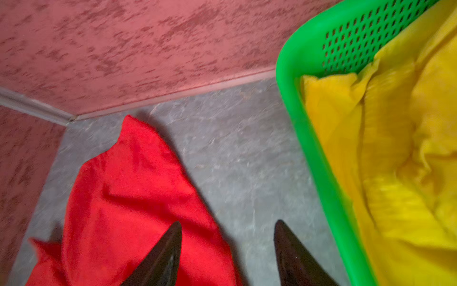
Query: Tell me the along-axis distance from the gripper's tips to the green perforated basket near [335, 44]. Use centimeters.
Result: 16.1 centimeters
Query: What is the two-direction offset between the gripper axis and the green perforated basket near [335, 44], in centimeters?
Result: 13.8 centimeters to the right; 9.6 centimeters up
